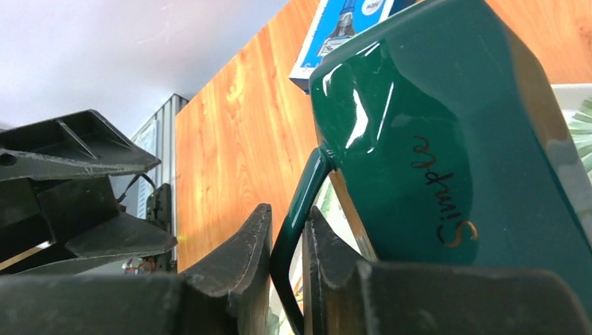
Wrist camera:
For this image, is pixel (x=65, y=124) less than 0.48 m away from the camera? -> Yes.
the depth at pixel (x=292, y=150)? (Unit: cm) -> Approximately 42.2 cm.
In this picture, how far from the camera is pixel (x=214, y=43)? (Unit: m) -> Approximately 0.609 m.
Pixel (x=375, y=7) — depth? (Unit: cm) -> Approximately 35.9 cm.
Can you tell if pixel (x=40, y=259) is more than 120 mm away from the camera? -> Yes.
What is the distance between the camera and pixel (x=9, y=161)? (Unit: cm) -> Approximately 19.2 cm.
